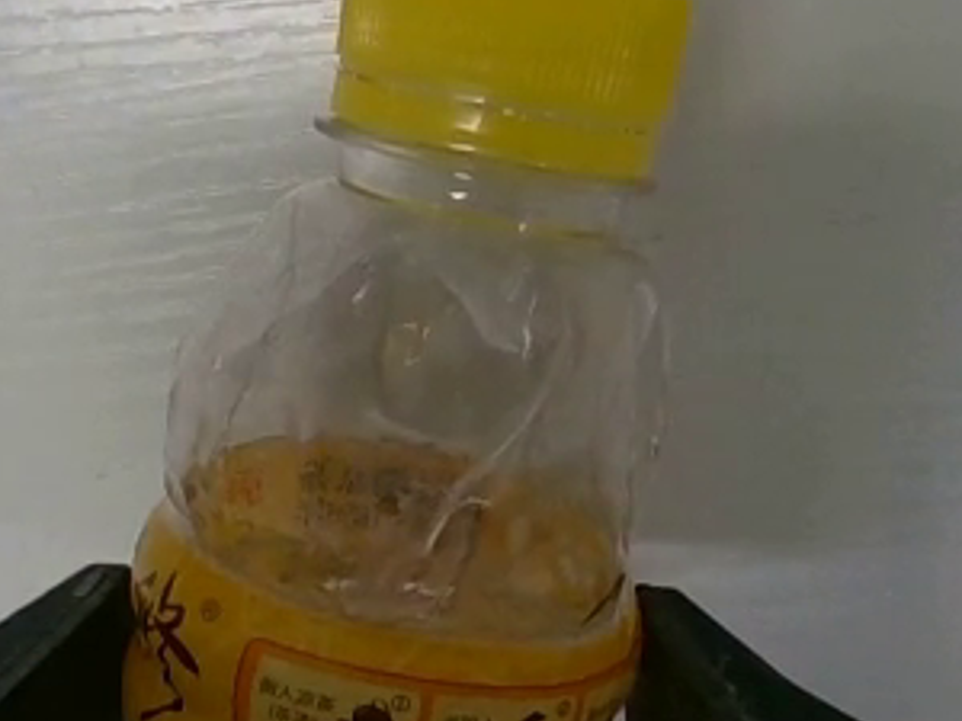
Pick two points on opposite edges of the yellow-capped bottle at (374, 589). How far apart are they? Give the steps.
True size ~ 5.1 cm
Endpoints: (136, 558), (635, 624)
Size in pixels = sqrt((635 - 136)**2 + (624 - 558)**2) = 503 px
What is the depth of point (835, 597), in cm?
16.4
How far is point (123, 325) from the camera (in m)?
0.163
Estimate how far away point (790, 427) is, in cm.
15.5
